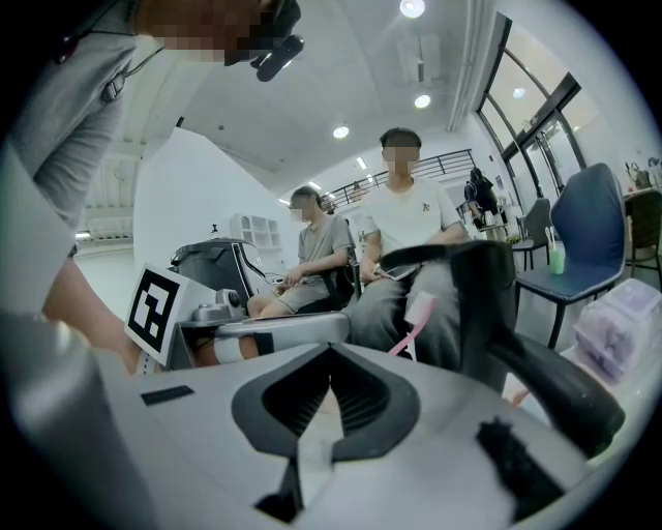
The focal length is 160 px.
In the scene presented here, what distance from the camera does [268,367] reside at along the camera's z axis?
6.9 cm

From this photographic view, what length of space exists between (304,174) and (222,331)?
7.380 metres

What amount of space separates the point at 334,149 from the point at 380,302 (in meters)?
6.798

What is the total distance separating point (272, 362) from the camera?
0.076 metres

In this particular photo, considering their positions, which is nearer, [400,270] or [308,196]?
[400,270]

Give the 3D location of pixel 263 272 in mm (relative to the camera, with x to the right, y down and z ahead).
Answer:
(-672, 72, 1391)

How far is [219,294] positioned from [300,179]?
738.7cm

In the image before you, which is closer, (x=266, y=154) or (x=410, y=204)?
(x=410, y=204)

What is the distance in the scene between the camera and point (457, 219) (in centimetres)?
58.5

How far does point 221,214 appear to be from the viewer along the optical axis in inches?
87.42

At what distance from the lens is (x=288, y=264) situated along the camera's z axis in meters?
3.351

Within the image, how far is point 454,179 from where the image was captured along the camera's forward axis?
415.2 cm

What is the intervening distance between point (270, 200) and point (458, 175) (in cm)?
603.1

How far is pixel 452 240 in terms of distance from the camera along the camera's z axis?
500 millimetres

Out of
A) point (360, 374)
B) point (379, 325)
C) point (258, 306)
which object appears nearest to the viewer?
point (360, 374)

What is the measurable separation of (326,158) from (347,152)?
88.3 cm

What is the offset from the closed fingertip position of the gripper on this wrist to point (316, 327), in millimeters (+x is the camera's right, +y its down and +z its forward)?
(-7, -4, 10)

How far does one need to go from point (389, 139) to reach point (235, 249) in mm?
1269

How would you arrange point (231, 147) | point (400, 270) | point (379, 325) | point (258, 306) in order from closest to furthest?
1. point (379, 325)
2. point (400, 270)
3. point (258, 306)
4. point (231, 147)

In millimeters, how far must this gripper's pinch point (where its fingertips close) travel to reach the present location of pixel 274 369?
44

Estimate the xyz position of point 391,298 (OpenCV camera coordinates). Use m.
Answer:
(0.148, 0.088, 0.389)

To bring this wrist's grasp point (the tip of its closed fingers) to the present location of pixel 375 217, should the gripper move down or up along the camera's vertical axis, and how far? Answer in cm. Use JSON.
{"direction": "up", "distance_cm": 28.0}

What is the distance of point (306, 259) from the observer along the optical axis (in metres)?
1.212

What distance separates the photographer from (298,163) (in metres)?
5.742

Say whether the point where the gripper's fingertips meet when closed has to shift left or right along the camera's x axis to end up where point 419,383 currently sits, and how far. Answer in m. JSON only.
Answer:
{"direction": "right", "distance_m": 0.046}

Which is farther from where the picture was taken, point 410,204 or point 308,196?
point 308,196

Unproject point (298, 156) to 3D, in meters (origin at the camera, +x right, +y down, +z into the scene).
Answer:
(-1.452, -4.348, 5.448)
